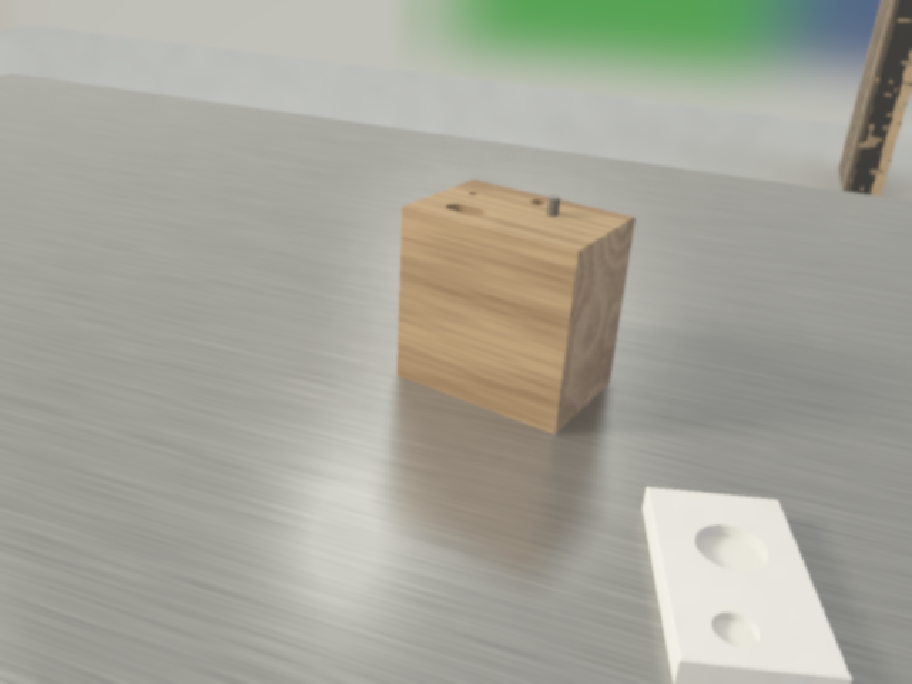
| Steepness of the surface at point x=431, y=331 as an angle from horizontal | 90 deg |
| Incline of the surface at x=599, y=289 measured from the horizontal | 90 deg |
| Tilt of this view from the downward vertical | 64 deg |
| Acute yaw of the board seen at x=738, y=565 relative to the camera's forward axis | 3 deg |
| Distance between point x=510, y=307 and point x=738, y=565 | 12 cm |
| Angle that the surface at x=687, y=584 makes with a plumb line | 90 deg |
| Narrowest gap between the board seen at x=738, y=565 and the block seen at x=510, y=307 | 5 cm |
